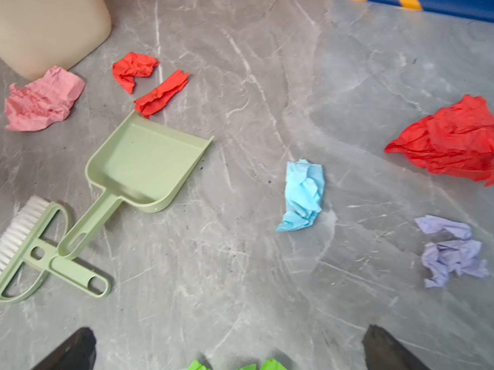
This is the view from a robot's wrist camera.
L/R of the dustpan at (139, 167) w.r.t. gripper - left
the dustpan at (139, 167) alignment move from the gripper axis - left: 10.9 cm / down: 5.0 cm
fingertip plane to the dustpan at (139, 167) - 25.5 cm
